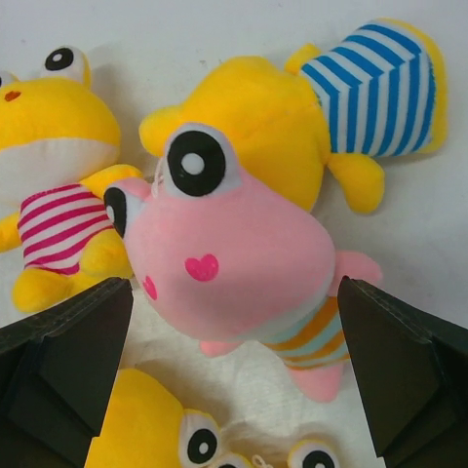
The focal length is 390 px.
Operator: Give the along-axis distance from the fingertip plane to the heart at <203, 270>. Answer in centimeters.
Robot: 1.9
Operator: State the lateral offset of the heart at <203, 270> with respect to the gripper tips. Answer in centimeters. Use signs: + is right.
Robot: -1.2
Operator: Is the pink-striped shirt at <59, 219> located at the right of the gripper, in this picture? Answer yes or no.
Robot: no
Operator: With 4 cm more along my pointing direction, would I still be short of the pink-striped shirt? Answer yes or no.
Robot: yes
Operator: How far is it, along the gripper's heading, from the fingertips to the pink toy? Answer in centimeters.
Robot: 2.0
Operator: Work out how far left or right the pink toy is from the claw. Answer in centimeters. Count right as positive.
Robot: 0.3
